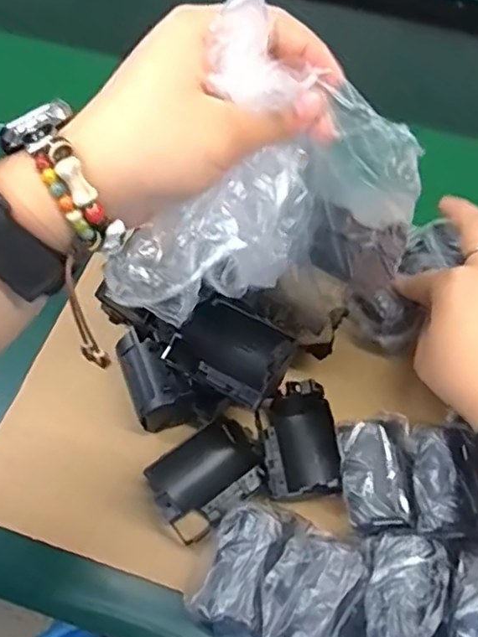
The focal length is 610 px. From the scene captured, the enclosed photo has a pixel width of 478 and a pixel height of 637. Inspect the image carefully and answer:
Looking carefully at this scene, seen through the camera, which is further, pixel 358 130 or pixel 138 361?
pixel 138 361

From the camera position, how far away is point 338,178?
0.981ft

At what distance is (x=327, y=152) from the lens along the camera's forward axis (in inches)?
11.51

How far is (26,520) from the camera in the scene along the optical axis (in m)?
0.388

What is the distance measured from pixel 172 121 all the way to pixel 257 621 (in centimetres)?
25.9

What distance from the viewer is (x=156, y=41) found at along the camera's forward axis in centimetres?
26.5

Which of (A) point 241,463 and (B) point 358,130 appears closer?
(B) point 358,130

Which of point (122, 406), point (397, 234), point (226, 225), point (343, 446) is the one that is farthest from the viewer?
point (122, 406)

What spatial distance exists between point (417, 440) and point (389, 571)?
0.084 meters

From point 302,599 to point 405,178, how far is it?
0.227 m

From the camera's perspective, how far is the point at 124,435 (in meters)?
0.414

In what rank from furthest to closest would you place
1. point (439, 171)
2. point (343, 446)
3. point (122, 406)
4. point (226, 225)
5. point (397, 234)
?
point (439, 171) > point (122, 406) > point (343, 446) > point (397, 234) > point (226, 225)

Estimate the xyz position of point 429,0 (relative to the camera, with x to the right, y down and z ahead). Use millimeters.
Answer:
(202, -334, 680)

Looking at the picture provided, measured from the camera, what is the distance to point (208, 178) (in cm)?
27.4

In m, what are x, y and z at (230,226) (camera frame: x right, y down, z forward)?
(-0.004, -0.039, 0.269)

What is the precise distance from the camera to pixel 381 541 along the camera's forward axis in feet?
1.127

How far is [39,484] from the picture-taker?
0.400 meters

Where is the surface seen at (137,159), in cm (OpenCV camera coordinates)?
(-4.1, -6.4, 25.9)

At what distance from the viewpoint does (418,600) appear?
321 mm

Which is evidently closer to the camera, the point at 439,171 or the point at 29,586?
the point at 29,586

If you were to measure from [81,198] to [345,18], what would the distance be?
1.809 ft

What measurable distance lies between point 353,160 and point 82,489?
26.8 cm

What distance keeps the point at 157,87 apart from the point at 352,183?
0.330 ft
